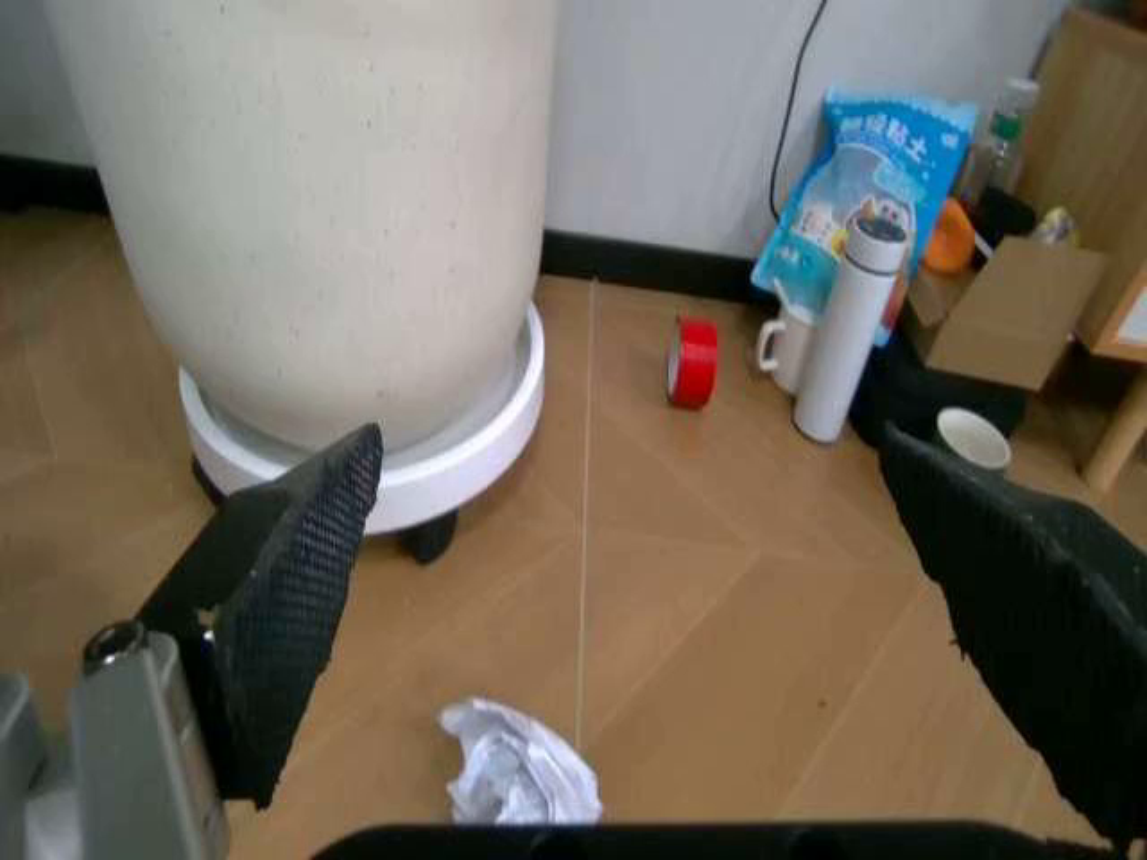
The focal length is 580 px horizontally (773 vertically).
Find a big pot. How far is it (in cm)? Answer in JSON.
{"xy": [321, 197], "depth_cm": 39.2}
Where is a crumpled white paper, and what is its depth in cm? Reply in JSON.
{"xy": [520, 769], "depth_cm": 41.4}
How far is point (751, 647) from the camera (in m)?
0.58
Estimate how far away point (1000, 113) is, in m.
0.76
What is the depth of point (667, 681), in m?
0.55
